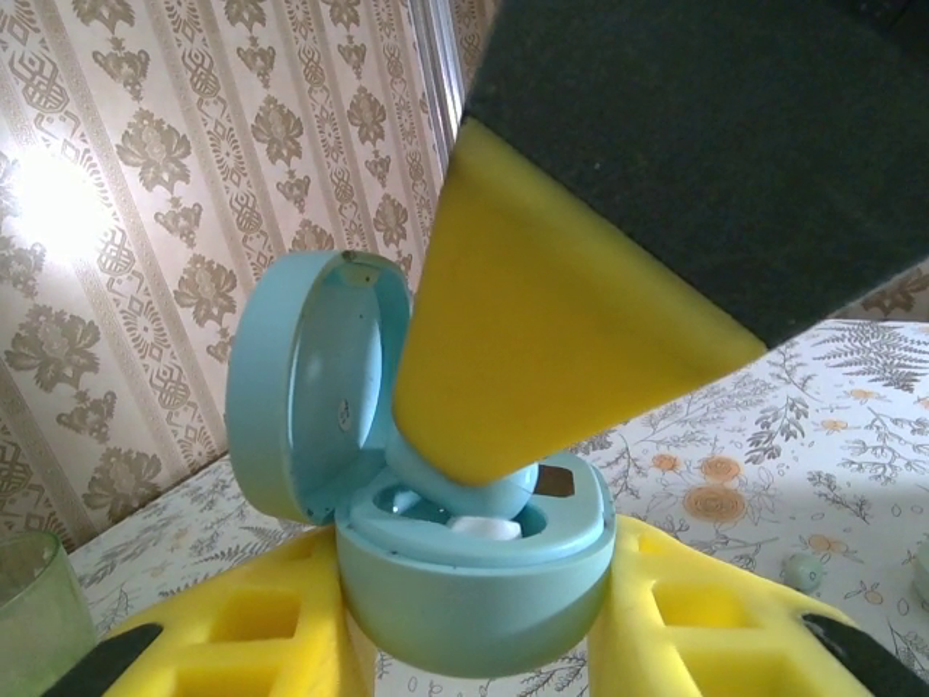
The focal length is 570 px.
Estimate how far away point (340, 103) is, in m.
0.687
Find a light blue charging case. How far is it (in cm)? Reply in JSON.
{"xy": [456, 603], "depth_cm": 6.3}
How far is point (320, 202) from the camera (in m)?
0.674
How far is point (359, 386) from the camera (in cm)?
10.3
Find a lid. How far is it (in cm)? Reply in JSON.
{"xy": [321, 333], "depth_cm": 8.6}
